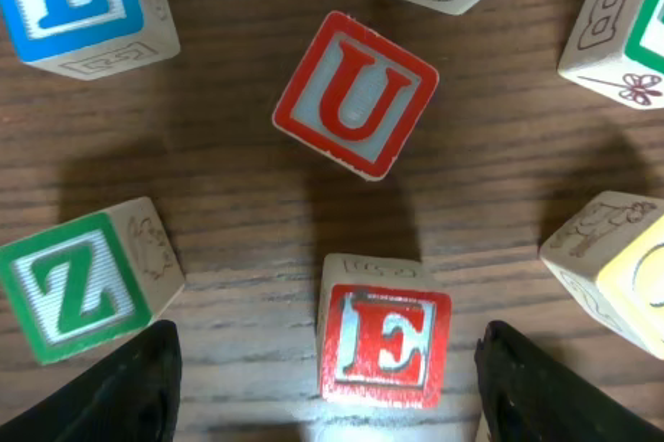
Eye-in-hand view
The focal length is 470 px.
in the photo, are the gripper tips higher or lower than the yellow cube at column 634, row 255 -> The gripper tips are lower in the photo.
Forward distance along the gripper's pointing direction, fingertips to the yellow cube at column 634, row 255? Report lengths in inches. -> Around 1.0 inches to go.
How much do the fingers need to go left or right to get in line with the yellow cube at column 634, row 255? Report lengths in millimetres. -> Something like 77 millimetres to the right.
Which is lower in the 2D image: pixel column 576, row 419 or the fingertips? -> In the 2D image, pixel column 576, row 419 appears lower than the fingertips.
